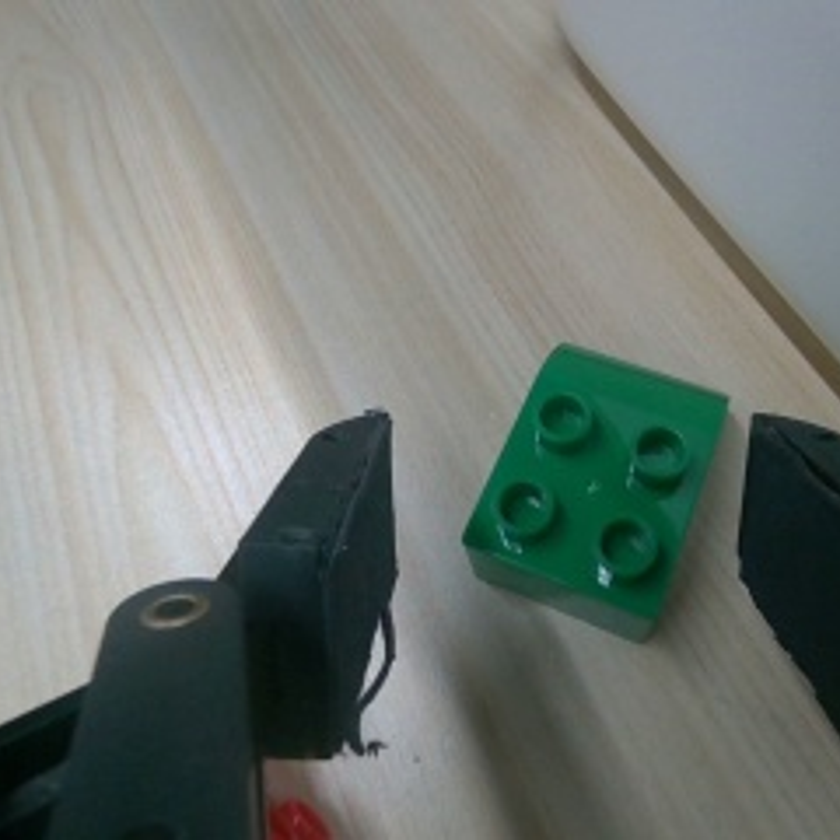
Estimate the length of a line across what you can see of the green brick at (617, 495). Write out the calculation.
Physical size ≈ 3.2 cm
Endpoints: (501, 453), (691, 522)
Size in pixels = √((691 − 501)² + (522 − 453)²) = 202 px
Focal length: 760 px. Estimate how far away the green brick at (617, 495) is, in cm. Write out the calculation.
Depth = focal length × physical size ÷ size in pixels = 760 × 3.2 ÷ 202 = 12.0 cm
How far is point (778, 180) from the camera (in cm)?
12.6
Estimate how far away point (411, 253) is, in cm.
16.7
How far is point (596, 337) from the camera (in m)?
0.154
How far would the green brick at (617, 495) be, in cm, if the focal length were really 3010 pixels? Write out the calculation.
Depth = focal length × physical size ÷ size in pixels = 3010 × 3.2 ÷ 202 = 47.7 cm
